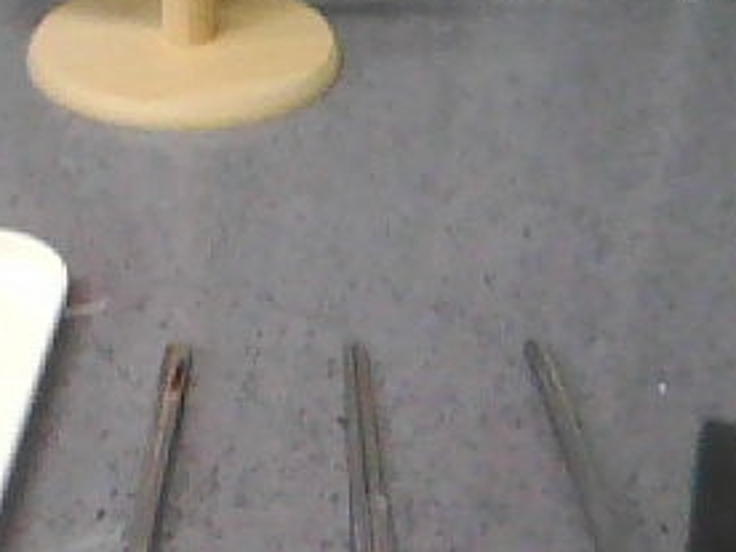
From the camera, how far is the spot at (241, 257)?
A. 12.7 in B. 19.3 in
B
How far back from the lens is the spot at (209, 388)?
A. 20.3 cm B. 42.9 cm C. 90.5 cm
B
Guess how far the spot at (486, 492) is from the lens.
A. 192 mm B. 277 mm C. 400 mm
C
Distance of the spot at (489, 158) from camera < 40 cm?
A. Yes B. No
B
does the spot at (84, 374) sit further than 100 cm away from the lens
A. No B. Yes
A
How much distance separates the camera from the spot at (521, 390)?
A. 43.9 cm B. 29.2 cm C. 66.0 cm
A
